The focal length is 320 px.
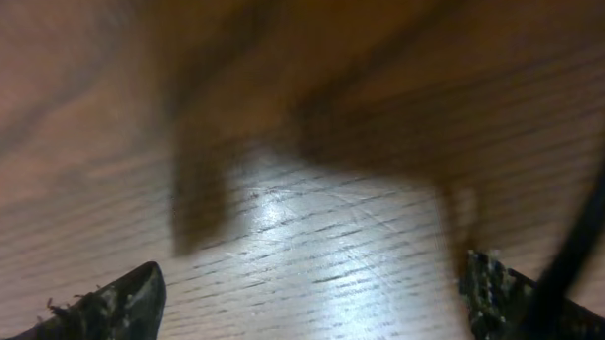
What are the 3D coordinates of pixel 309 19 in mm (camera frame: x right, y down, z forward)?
(2, -37, 79)

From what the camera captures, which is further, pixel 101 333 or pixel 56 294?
pixel 56 294

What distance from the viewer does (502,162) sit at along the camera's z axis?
89mm

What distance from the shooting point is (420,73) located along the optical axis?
82 millimetres

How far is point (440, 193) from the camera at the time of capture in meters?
0.095

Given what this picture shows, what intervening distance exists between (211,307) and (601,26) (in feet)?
0.473

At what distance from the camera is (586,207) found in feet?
0.301

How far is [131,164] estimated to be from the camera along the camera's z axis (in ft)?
0.334

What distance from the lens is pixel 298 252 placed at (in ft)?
0.357

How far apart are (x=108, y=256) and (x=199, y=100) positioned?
7.2 centimetres

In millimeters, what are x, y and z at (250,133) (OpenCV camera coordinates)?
(-15, -10, 93)

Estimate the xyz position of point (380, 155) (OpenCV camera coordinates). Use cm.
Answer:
(2.2, -0.4, 9.2)

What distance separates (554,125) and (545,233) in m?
0.034

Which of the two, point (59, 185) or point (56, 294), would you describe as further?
point (56, 294)

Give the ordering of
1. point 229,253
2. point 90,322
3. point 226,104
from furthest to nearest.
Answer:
point 229,253
point 226,104
point 90,322

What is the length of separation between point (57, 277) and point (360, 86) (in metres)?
0.135

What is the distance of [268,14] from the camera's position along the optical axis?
8.0cm

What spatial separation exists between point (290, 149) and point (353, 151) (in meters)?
0.018

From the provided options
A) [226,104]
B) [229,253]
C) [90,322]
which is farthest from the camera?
[229,253]

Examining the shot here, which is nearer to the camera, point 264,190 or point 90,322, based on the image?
point 90,322

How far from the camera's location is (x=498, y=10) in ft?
0.244

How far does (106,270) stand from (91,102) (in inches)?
2.56

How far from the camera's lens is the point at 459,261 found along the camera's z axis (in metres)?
0.103
